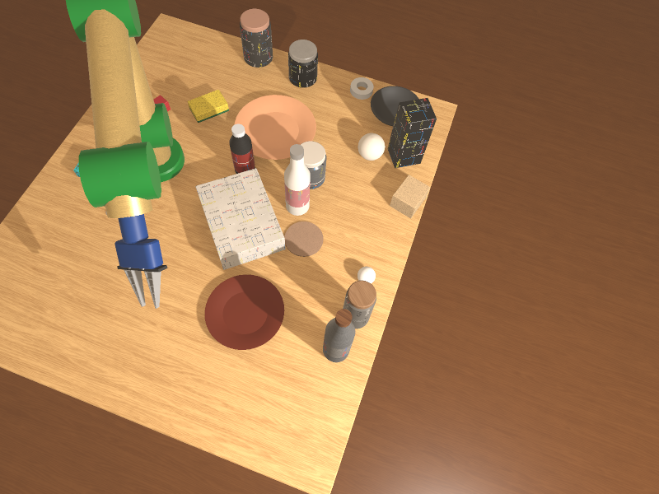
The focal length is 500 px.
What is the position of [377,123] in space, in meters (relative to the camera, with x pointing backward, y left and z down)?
(-1.413, -0.135, -0.348)

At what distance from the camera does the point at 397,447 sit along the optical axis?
1.887m

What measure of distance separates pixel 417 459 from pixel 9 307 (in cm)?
143.8

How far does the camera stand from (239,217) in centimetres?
118.7

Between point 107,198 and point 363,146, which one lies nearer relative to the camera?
point 107,198

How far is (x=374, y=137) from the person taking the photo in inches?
51.19

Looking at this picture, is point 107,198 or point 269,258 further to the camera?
point 269,258

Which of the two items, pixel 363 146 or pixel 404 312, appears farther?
pixel 404 312

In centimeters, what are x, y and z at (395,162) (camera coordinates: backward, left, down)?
(-132.8, -17.5, -22.3)

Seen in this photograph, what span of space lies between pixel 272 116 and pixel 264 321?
59.1 cm

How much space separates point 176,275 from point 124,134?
0.403 meters

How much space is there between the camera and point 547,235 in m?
2.320

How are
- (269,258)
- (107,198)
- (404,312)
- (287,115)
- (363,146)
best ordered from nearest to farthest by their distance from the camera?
(107,198) < (269,258) < (363,146) < (287,115) < (404,312)

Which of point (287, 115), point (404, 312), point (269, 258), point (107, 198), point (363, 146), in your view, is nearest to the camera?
point (107, 198)

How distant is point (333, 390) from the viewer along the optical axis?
3.559ft

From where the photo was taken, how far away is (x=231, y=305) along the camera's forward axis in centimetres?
115.3

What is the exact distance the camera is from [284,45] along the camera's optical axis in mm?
2765

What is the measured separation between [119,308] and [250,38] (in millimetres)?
794

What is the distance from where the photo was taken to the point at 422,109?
1204 millimetres

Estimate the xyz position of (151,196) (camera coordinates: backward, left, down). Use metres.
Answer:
(-0.882, 0.312, -0.089)

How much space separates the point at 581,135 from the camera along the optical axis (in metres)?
2.592

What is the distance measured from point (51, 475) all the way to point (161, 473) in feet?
1.264

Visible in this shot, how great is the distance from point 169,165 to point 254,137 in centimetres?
23.9
